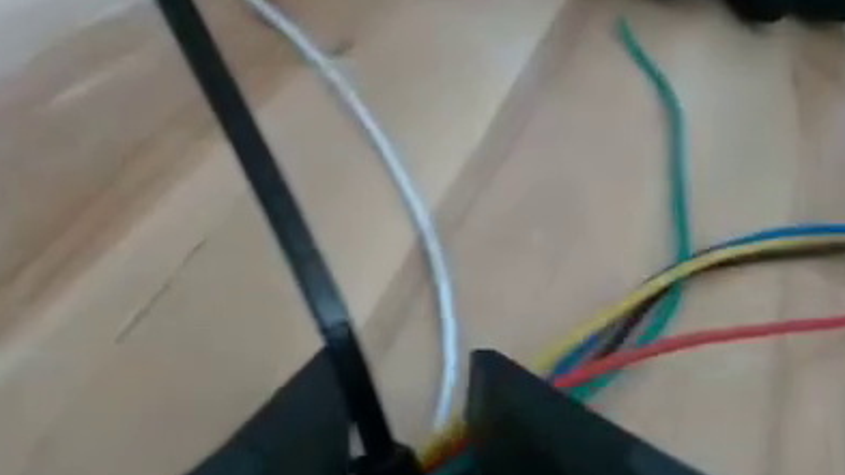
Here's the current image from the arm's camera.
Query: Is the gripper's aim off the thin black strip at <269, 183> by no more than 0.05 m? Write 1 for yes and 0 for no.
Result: 1
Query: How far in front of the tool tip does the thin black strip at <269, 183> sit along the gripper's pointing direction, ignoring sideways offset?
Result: Roughly 5.6 cm.
